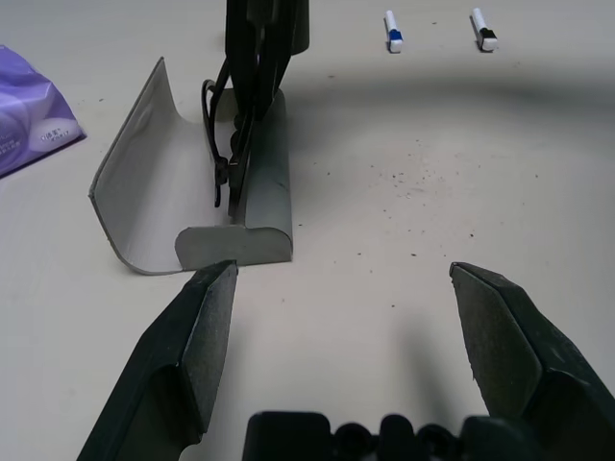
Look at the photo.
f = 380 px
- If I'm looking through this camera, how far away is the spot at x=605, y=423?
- 6.1 centimeters
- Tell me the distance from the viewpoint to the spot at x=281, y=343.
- 16.0 centimeters
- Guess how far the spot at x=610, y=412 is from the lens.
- 6.2 centimeters
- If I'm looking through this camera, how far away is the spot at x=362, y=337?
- 15.9 centimeters
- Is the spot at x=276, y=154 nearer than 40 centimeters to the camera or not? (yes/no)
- Yes
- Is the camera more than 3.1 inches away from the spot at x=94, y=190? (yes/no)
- Yes
